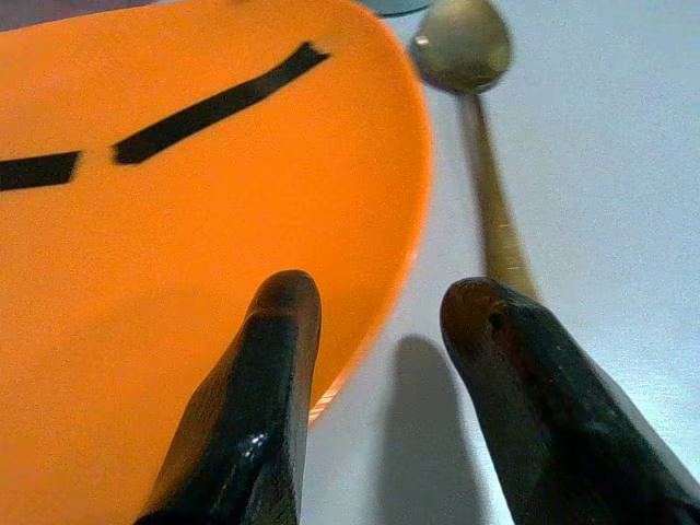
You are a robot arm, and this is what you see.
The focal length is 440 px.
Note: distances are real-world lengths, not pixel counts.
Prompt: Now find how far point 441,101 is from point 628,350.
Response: Looks like 109 millimeters.

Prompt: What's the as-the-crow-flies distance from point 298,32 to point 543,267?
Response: Somewhere around 135 millimeters.

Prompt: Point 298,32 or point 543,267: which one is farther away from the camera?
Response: I'd go with point 298,32.

